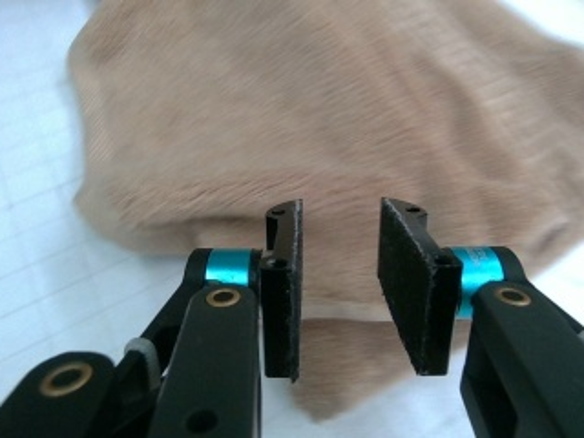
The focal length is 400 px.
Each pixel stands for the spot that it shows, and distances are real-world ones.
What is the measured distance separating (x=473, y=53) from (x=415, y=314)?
0.839 feet

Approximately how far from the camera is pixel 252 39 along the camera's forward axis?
0.892ft

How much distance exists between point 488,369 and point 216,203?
14.7cm

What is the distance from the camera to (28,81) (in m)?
0.251

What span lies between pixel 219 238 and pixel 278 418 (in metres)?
0.084

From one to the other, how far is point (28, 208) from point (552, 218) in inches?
10.83

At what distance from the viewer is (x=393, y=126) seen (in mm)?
238

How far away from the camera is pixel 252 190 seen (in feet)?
0.640

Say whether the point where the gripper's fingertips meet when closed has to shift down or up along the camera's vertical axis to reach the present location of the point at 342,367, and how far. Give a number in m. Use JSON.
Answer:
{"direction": "down", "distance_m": 0.057}

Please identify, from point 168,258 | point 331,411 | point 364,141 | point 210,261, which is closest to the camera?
point 210,261

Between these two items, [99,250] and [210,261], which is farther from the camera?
[99,250]

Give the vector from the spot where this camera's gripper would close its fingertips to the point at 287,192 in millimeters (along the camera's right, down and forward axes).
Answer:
(-13, -20, 87)

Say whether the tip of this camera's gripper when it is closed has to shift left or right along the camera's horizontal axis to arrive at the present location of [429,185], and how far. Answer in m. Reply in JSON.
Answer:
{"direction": "right", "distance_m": 0.065}

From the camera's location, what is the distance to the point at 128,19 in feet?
0.894

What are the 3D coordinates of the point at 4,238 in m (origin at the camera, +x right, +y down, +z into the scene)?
(-0.141, 0.009, 0.197)

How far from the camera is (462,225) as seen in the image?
8.09 inches

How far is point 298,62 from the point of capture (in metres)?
0.264

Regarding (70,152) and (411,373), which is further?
(70,152)

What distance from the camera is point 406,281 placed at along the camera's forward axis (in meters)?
0.088

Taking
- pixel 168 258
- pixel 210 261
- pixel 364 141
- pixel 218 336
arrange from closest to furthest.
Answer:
pixel 218 336, pixel 210 261, pixel 168 258, pixel 364 141

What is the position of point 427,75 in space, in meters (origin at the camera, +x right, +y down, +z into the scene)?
(0.091, -0.096, 0.262)

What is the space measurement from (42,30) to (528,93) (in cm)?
33.2

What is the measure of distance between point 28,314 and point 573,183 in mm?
288

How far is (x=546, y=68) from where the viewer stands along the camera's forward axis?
0.879 ft

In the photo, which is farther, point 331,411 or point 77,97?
point 77,97

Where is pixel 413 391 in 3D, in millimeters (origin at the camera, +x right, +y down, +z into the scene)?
(51, 73, 165)

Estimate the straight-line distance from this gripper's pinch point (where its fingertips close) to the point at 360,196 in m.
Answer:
0.099
